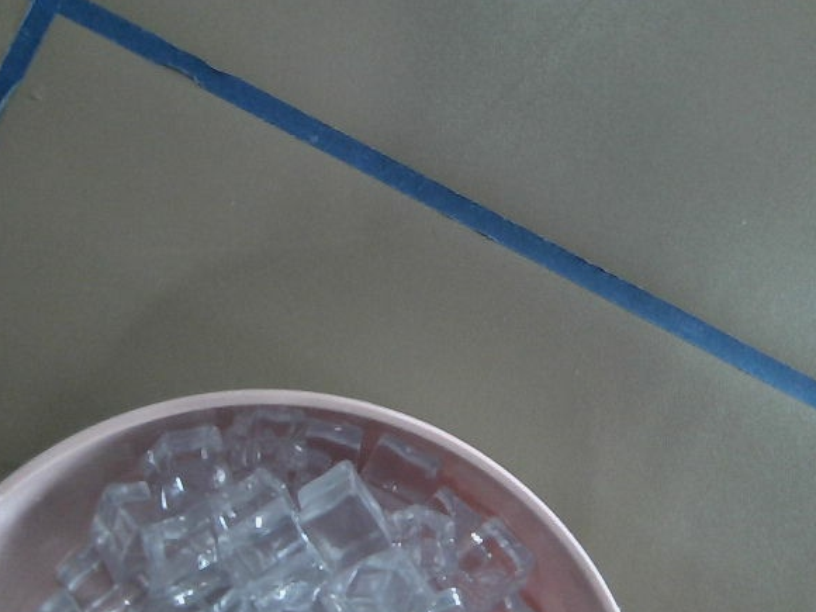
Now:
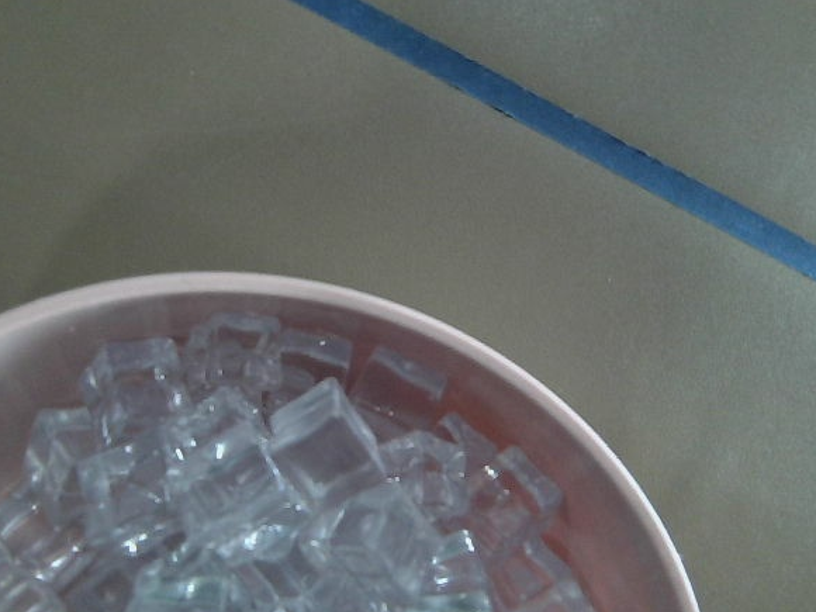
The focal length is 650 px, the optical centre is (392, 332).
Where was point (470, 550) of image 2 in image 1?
[457, 605]
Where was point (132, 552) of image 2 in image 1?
[182, 604]
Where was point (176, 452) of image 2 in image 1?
[220, 520]
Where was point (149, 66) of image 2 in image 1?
[198, 198]
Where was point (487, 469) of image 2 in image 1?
[473, 535]
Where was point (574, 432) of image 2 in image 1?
[536, 511]
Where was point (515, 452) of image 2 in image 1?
[496, 521]
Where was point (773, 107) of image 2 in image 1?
[707, 233]
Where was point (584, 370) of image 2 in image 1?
[557, 449]
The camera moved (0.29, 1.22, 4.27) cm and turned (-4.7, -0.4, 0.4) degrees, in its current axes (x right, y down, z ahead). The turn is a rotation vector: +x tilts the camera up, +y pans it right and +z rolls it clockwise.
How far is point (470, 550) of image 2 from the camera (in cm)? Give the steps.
Match in image 1: (457, 605)
Lens distortion: small
With the camera's turn undone = (457, 605) rotated by (4.7, 0.4, -0.4) degrees = (461, 544)
Disparity in x = 461 - 470 = -9 px, too small to triangulate
Depth ~ 16.3 cm
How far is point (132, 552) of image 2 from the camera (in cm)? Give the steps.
Match in image 1: (182, 604)
Lens distortion: small
With the camera's turn undone = (182, 604) rotated by (4.7, 0.4, -0.4) degrees = (195, 544)
Disparity in x = 195 - 132 = 63 px
Pixels from centre = 195 - 392 = -197 px
Depth = (focal length * move right - pixels from centre * move ahead) / disparity = (650 * 0.29 - (-197) * 4.27) / 63 = (188.5 - (-841.19)) / 63 = 1029.69 / 63 = 16.3 cm
